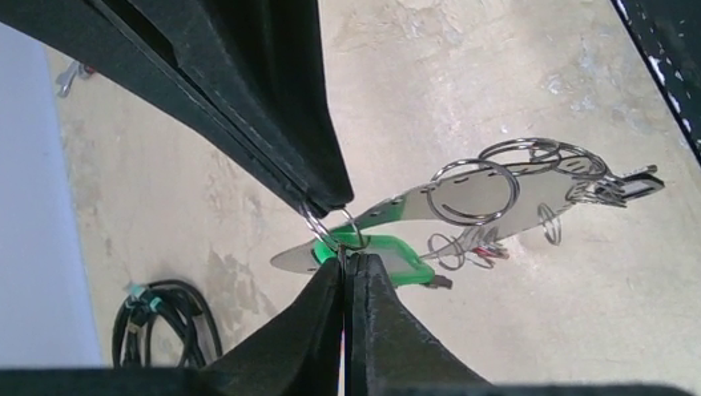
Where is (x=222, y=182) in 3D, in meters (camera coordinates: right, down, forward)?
(-0.127, -0.016, 0.583)

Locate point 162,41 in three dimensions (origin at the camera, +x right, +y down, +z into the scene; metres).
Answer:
(-0.042, -0.036, 0.131)

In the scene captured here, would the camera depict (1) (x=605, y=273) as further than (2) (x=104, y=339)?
No

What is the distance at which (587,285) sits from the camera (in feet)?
1.137

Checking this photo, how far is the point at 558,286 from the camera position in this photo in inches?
14.11

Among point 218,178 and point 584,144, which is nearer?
point 584,144

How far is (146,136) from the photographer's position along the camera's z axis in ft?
2.223

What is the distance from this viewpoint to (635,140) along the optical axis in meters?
0.327

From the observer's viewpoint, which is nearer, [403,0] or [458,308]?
[458,308]

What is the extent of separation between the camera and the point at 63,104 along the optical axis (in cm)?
82.9

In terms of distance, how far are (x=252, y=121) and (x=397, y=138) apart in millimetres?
309

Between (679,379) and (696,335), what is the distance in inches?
1.07

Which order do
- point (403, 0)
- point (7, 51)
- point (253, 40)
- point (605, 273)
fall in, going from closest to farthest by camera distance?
1. point (253, 40)
2. point (605, 273)
3. point (403, 0)
4. point (7, 51)

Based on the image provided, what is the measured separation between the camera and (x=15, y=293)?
0.743m

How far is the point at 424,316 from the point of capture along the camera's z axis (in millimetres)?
423

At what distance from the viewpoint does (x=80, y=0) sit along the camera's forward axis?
4.71 inches

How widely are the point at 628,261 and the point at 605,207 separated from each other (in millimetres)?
34

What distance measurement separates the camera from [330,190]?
0.153 m

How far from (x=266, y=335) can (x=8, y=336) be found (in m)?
0.751

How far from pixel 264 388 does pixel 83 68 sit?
2.626 feet

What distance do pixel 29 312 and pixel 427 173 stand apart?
0.583 metres

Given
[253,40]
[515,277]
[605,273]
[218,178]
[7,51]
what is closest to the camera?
[253,40]

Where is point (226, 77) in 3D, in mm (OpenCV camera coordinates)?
(-28, -28, 132)
